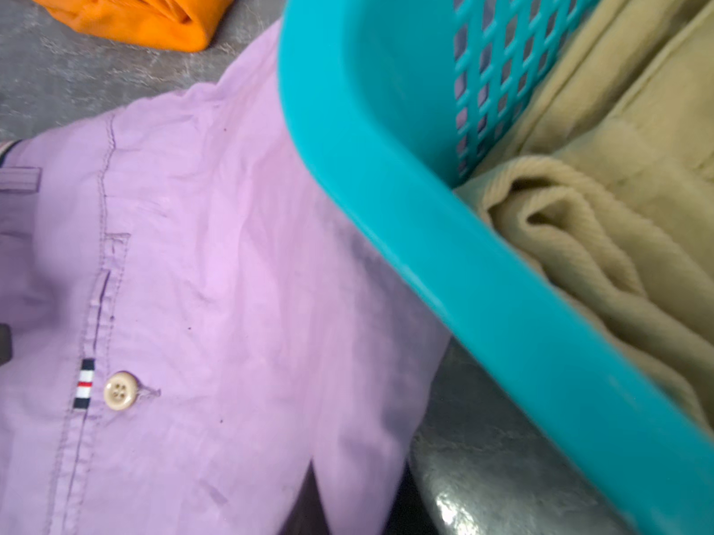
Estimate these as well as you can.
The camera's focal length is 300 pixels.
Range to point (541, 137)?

9.7 centimetres

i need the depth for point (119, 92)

18.3 centimetres

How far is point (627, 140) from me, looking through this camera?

8.2 centimetres

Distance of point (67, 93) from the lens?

19.0 centimetres

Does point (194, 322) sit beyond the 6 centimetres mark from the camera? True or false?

True

